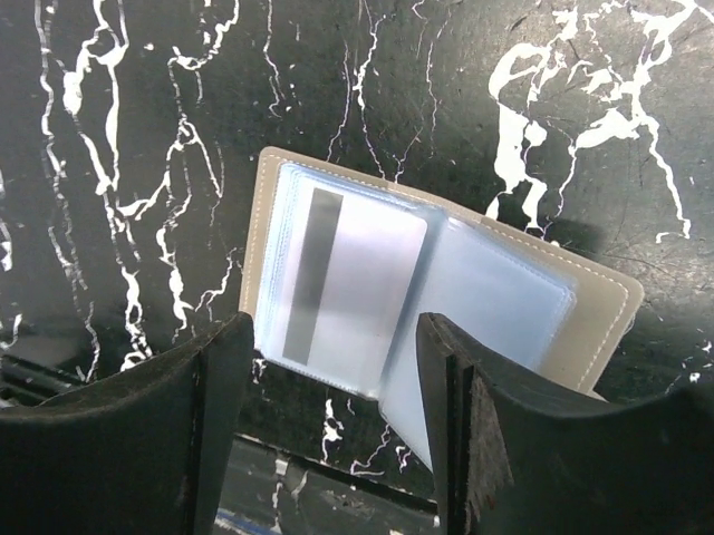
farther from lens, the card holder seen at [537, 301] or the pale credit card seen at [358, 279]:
The pale credit card
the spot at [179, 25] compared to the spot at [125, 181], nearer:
The spot at [179, 25]
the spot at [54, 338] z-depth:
294 mm
